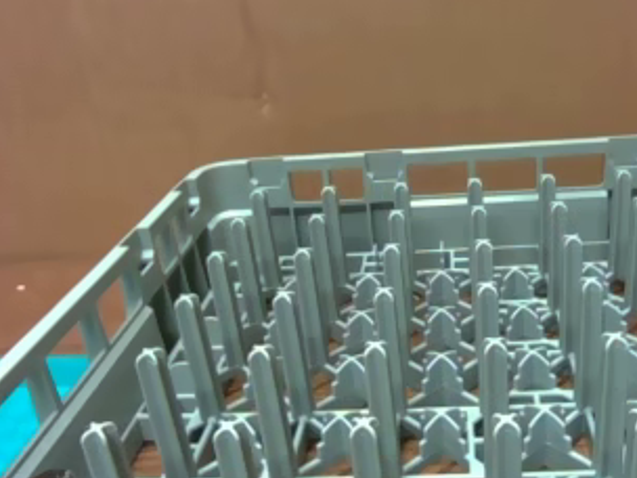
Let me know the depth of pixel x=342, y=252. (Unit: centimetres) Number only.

54.1

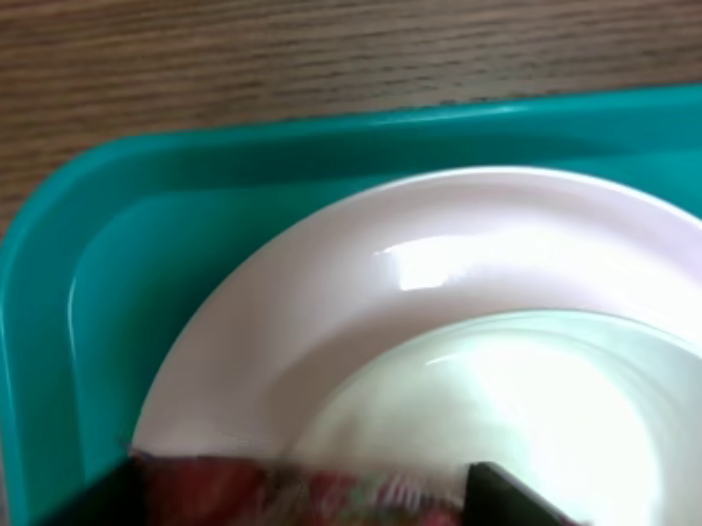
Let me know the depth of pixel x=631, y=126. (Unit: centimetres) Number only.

15.0

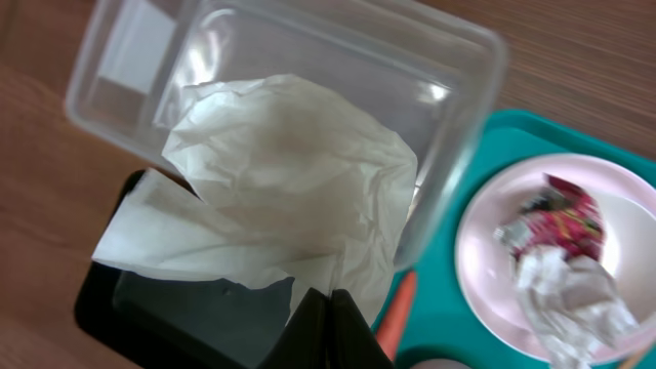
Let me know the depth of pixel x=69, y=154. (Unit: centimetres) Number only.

39.6

